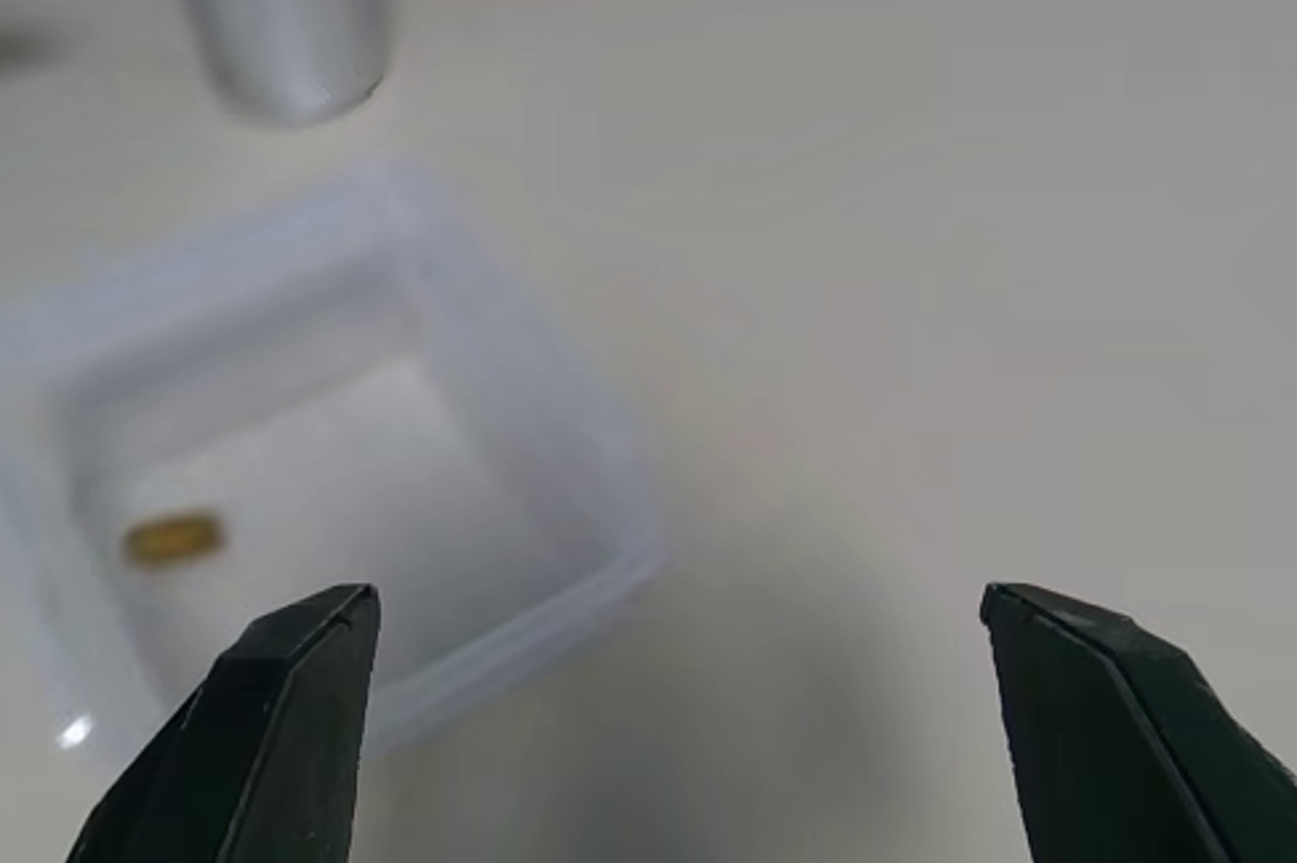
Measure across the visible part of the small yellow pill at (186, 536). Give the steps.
Actual size ≈ 2.2 cm
Edges: (124, 550), (223, 528)
Apparent size = sqrt((223 - 124)^2 + (550 - 528)^2) = 101 px
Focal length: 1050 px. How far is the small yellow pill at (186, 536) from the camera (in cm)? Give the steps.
Depth = focal length * actual size / apparent size = 1050 * 2.2 / 101 = 22.9 cm
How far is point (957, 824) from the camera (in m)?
0.188
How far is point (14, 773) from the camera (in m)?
0.199
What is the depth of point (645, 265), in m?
0.276
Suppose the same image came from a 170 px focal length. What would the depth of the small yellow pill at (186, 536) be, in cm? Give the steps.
Depth = focal length * actual size / apparent size = 170 * 2.2 / 101 = 3.7 cm
